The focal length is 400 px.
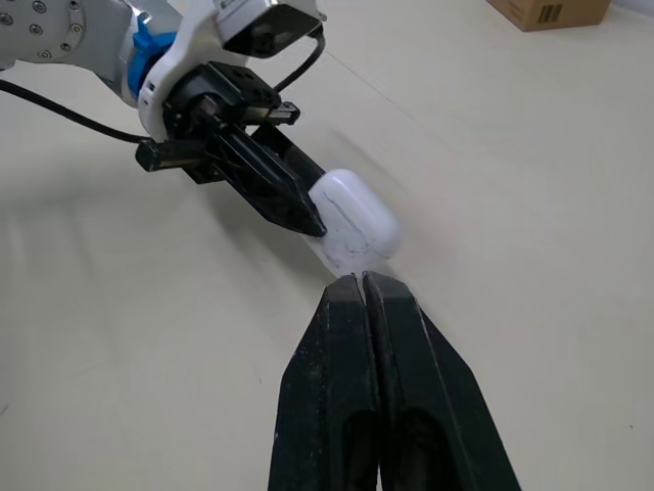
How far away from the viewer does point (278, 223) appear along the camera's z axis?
190 millimetres

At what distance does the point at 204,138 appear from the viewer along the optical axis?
19.7cm

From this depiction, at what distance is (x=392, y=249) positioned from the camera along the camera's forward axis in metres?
0.175

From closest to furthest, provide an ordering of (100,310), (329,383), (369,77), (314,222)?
(329,383), (314,222), (100,310), (369,77)

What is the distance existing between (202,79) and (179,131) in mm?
30

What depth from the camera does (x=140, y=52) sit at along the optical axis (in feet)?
0.725

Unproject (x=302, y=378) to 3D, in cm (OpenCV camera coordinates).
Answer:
(-0.4, 2.1, 6.4)

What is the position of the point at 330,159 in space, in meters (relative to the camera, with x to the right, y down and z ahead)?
(0.002, -0.072, 0.331)

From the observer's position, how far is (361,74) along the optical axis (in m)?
0.425

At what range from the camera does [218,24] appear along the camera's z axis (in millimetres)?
189

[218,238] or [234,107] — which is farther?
[218,238]

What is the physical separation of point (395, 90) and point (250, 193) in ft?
0.897

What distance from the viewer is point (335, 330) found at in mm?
69

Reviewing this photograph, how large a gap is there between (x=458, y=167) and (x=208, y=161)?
0.695 ft

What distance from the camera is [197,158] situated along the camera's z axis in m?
0.197

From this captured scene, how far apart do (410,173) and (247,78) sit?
158 millimetres

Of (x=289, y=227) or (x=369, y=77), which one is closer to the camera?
(x=289, y=227)

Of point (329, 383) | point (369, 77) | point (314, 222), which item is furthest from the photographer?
point (369, 77)

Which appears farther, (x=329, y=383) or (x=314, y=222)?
(x=314, y=222)

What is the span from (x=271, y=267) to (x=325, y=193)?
9.7cm

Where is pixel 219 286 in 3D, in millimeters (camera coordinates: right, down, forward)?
(-68, 26, 251)

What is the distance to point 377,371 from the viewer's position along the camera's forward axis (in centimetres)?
6.6

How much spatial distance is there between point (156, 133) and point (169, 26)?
63mm
